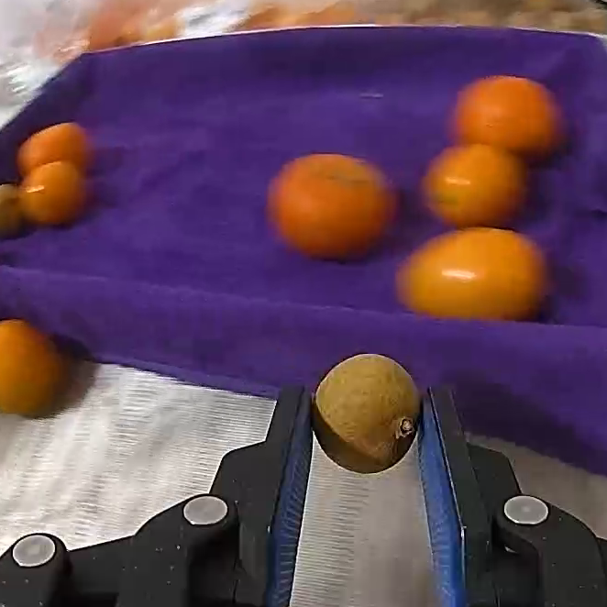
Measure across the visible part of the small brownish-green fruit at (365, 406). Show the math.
Actual span ≈ 2.4 cm
Edges: (353, 471), (376, 355)
Apparent span = √((376 − 353)² + (471 − 355)²) = 118 px
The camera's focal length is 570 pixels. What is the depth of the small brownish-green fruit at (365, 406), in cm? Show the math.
Distance = focal length × actual span ÷ apparent span = 570 × 2.4 ÷ 118 = 11.6 cm
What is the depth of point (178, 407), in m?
0.172
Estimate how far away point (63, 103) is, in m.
0.314
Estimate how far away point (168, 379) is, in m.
0.181
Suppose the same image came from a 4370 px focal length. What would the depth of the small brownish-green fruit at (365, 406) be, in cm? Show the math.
Distance = focal length × actual span ÷ apparent span = 4370 × 2.4 ÷ 118 = 88.9 cm
